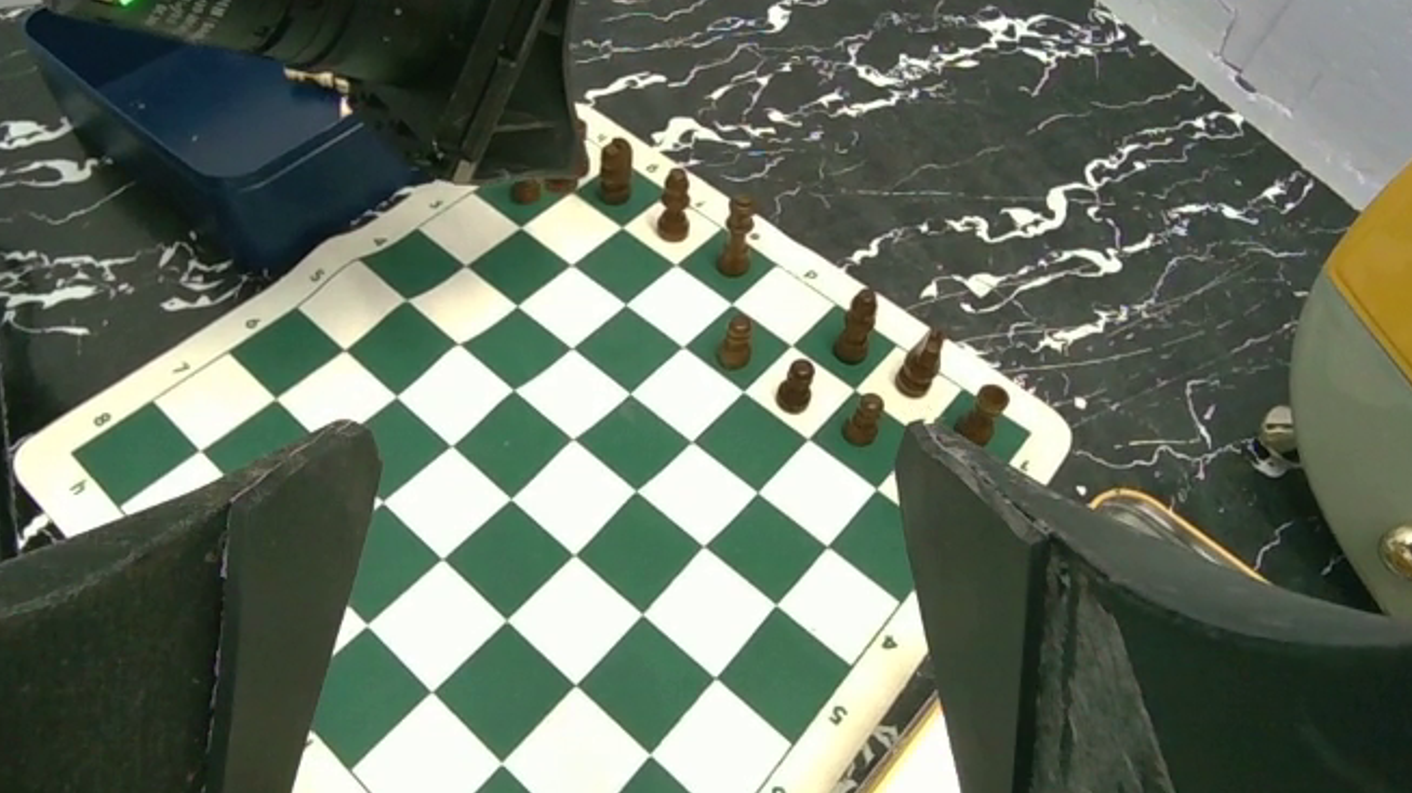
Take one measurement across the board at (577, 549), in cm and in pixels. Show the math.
Real size ≈ 33.3 cm
Opposite edges: (235, 310), (859, 745)
Size in pixels = sqrt((859 - 235)^2 + (745 - 310)^2) = 761 px
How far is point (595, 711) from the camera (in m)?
0.342
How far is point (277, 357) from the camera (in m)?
0.426
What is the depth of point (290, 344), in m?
0.431
